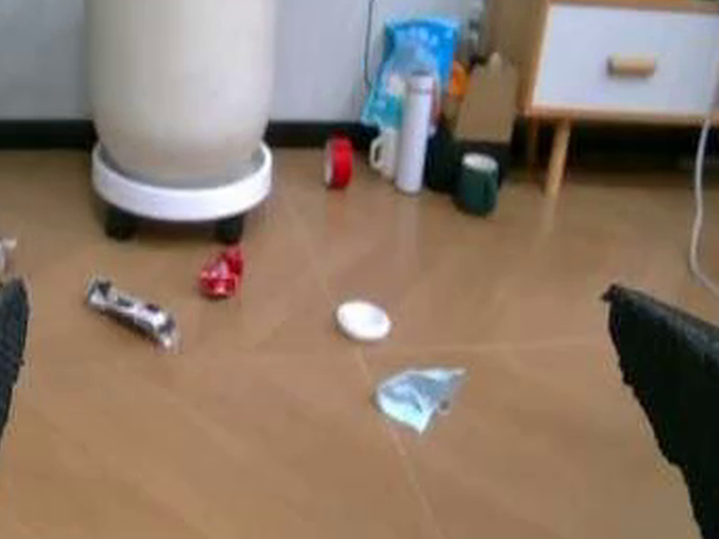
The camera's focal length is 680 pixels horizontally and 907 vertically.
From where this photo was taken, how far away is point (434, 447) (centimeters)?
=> 99.5
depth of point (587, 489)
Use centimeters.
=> 98.2
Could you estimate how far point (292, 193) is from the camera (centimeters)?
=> 163.5
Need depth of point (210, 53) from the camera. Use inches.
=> 48.5
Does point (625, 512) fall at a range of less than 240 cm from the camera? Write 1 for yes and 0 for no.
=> 1
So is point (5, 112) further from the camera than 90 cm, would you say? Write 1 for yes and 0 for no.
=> 1
